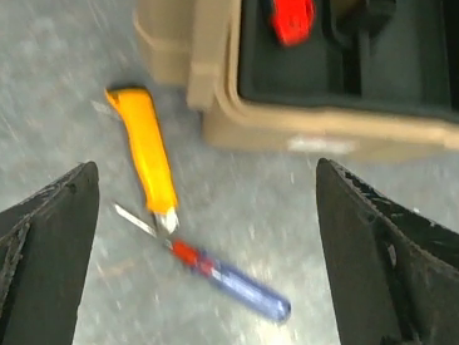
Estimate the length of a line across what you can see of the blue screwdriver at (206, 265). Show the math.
True size ≈ 18.0 cm
Edge pixels: (117, 211), (288, 315)
Apparent size = √((288 − 117)² + (315 − 211)²) = 200 px
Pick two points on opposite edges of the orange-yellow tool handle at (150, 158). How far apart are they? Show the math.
True size ≈ 11.9 cm
Edge pixels: (125, 88), (170, 211)
Apparent size = √((170 − 125)² + (211 − 88)²) = 131 px
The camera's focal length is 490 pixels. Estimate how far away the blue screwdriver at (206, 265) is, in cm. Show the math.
Depth = focal length × true size / apparent size = 490 × 18.0 / 200 = 44.1 cm
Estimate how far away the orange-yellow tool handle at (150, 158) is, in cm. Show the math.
Depth = focal length × true size / apparent size = 490 × 11.9 / 131 = 44.5 cm
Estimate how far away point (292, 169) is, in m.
0.488
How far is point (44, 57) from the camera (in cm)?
47.3
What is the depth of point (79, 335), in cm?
41.1
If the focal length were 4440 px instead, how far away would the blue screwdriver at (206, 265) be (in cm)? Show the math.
Depth = focal length × true size / apparent size = 4440 × 18.0 / 200 = 399.6 cm
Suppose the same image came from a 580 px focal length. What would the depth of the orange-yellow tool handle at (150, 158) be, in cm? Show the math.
Depth = focal length × true size / apparent size = 580 × 11.9 / 131 = 52.7 cm
